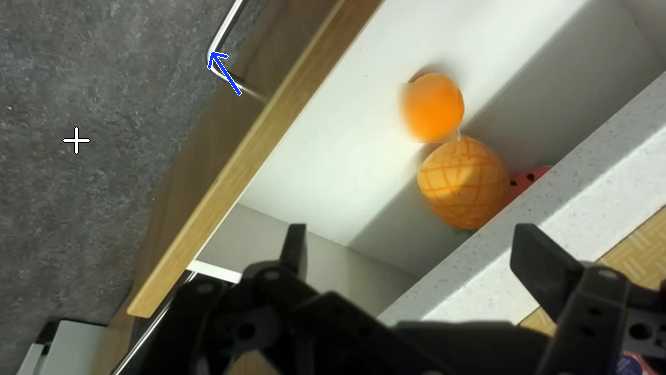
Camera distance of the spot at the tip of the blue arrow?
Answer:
28.5 cm
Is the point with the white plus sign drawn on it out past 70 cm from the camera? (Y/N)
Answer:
Y
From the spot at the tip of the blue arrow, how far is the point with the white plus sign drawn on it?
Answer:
102.3 cm
